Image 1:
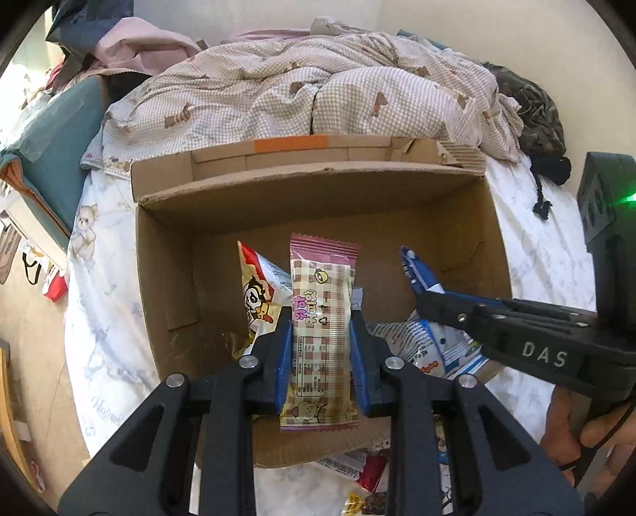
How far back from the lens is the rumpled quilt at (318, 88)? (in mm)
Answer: 372
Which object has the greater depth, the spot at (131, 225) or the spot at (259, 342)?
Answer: spot at (131, 225)
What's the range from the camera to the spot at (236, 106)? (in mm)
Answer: 414
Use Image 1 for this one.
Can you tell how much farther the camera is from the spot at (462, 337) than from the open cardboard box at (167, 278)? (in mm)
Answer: 25
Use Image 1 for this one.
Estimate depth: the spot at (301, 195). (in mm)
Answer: 175
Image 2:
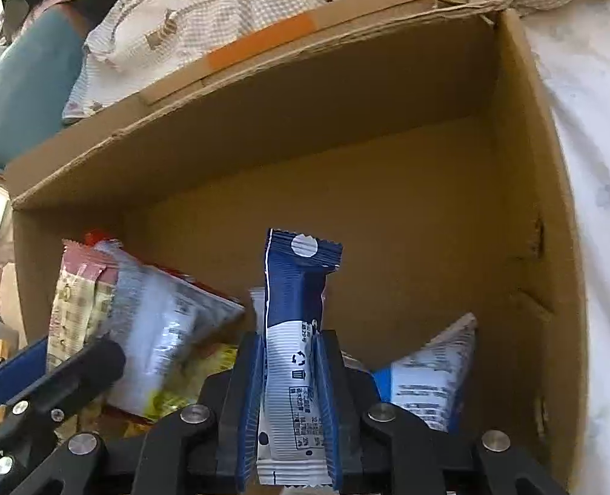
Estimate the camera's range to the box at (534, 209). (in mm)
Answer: 116
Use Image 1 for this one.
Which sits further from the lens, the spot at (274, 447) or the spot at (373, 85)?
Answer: spot at (373, 85)
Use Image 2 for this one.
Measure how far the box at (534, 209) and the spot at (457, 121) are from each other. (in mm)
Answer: 85
